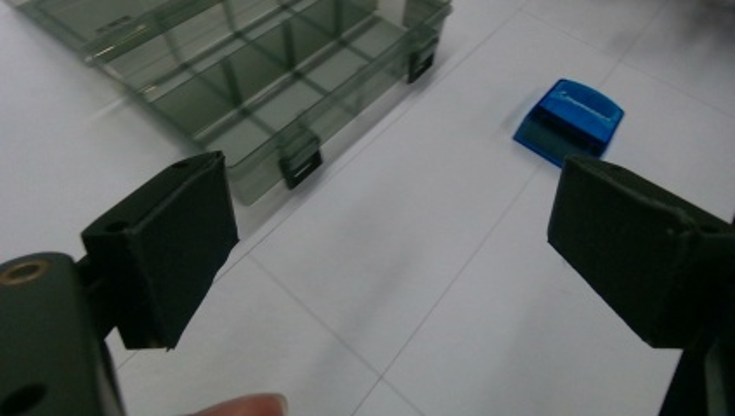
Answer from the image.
(1) width check, the translucent blue block at pixel (567, 127) vs 2.1 centimeters: is it wider
(Y/N)
Solution: Y
(2) Tell me the distance between the camera and the translucent blue block at pixel (567, 127).
Solution: ~23.4 centimeters
